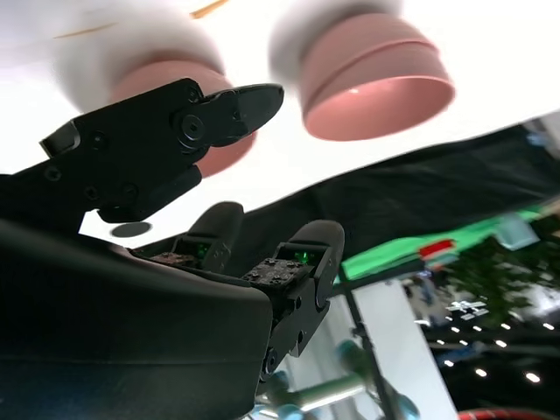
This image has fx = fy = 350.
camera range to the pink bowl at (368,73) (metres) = 0.233
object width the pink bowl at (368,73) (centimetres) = 10.7
